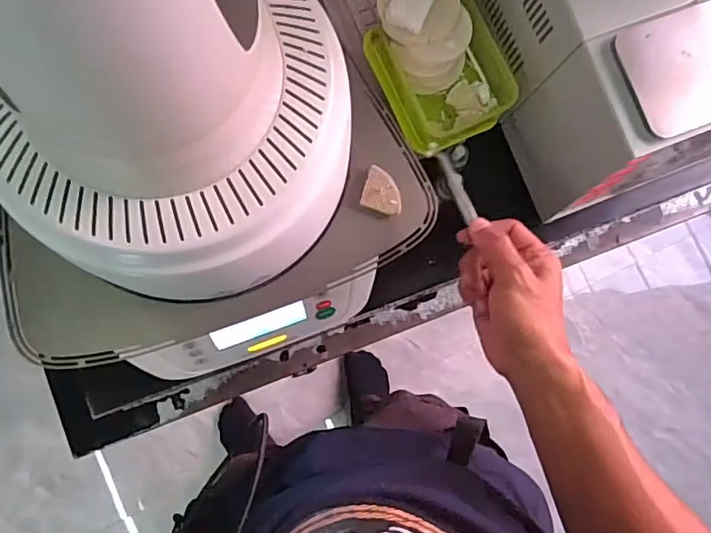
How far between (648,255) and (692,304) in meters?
0.172

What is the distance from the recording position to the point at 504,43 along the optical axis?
0.580 meters

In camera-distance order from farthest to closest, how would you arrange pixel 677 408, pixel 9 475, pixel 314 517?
pixel 677 408, pixel 9 475, pixel 314 517

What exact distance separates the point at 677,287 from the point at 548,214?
106.3 cm

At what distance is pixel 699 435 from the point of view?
1437mm

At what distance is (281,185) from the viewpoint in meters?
0.354

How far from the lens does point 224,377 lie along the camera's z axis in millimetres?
617

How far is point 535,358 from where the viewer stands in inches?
16.02

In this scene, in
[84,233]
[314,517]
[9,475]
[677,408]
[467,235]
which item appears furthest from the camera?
[677,408]

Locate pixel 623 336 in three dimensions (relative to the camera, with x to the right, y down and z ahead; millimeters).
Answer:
(712, 185, 1462)

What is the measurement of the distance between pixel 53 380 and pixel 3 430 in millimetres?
863

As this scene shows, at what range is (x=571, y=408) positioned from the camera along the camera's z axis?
0.401 metres

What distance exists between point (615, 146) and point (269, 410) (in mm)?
1045

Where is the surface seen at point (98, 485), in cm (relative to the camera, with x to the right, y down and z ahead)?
(-59.0, 50.4, 126.8)

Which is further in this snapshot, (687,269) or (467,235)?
(687,269)

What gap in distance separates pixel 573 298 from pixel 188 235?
133.2 centimetres

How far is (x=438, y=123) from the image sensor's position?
56.7cm

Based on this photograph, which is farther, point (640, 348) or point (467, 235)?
point (640, 348)

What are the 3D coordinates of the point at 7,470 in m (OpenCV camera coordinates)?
(-0.794, 0.466, 1.259)

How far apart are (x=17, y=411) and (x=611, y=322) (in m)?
1.484

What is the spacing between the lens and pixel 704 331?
1475mm

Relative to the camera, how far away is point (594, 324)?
1.473 metres

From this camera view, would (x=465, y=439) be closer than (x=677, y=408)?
Yes
